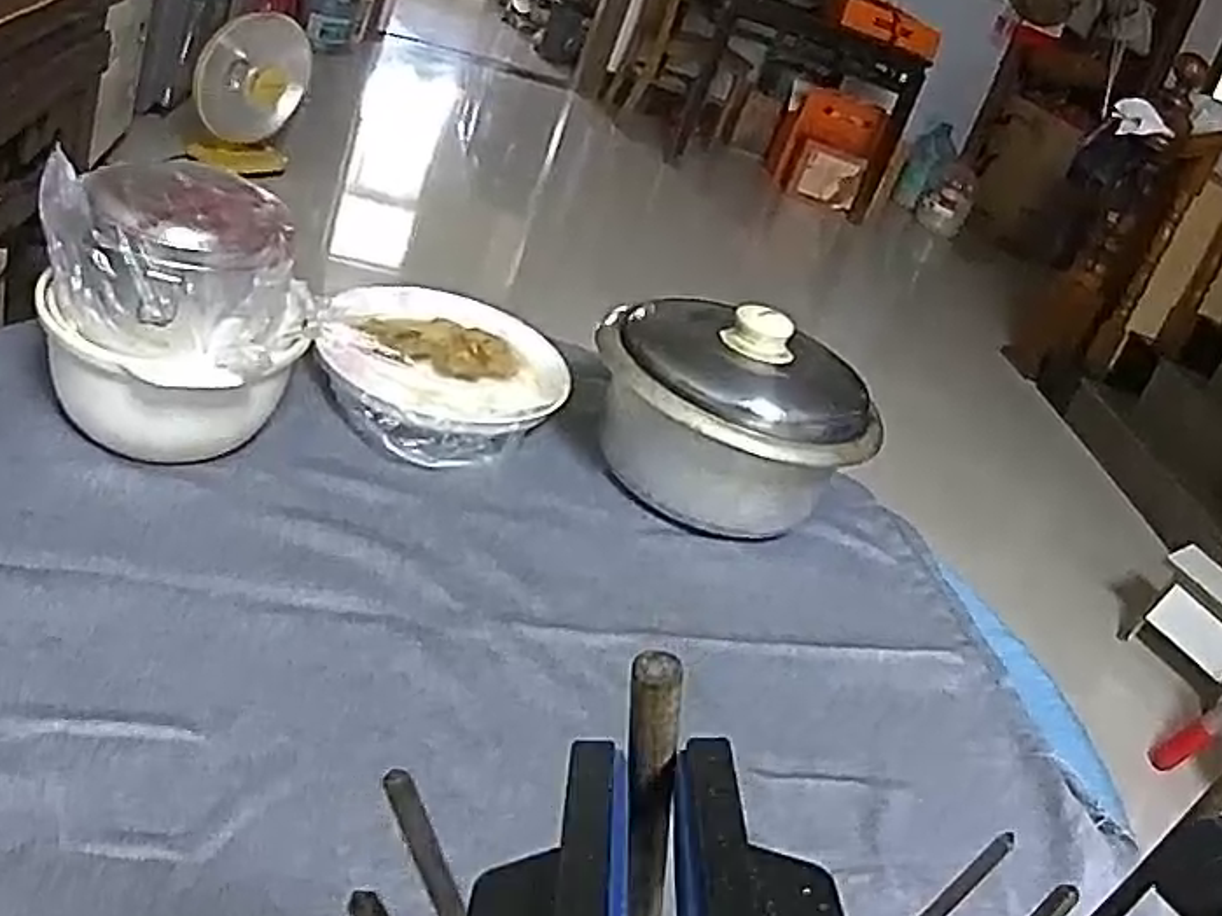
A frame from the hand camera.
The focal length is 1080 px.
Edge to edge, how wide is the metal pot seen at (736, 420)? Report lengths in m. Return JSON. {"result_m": 0.200}
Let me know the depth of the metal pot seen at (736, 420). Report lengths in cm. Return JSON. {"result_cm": 71.9}
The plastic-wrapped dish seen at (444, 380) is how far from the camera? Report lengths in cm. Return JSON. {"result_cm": 78.6}
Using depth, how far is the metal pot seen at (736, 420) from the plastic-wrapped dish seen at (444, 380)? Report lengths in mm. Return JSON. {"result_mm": 222}
